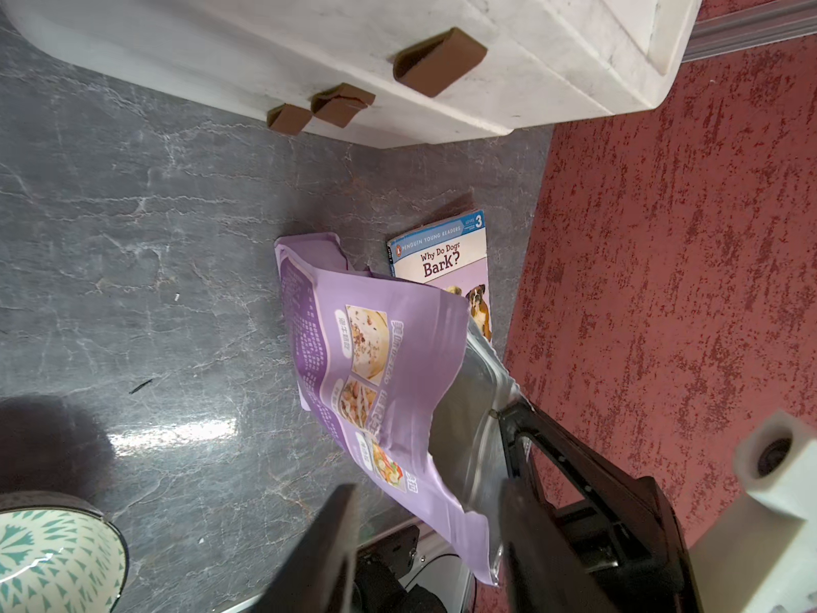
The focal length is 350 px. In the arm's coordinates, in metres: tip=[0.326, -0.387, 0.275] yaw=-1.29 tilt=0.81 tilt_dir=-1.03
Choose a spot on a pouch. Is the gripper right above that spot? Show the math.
Pouch: at (383, 361)
Going straight down, the gripper lands at: (192, 306)
Gap right in the picture ~ 0.049 m
Gap up in the picture ~ -0.004 m
Picture right, in the arm's axes = (cos(yaw), sin(yaw)) = (cos(-1.29), sin(-1.29)) = (0.277, -0.961)
Picture up, in the arm's axes = (-sin(yaw), cos(yaw)) = (0.961, 0.277)
Move = gap right * picture right + gap up * picture up = 0.049 * (0.277, -0.961) + (-0.004) * (0.961, 0.277) = (0.010, -0.048) m
Goal = tip + move = (0.326, -0.387) + (0.010, -0.048) = (0.336, -0.435) m
Length of the move = sqrt(0.010**2 + (-0.048)**2) = 0.049 m
Lined up (within 0.02 m)? 0.049 >= 0.02, so no
